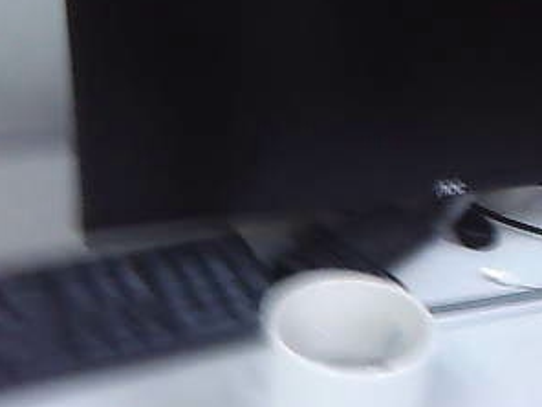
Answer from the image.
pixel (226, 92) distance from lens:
0.534 m
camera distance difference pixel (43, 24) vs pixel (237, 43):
0.141 m
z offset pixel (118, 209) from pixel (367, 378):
0.187 m
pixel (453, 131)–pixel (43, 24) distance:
0.328 m
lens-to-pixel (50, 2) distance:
0.656 m
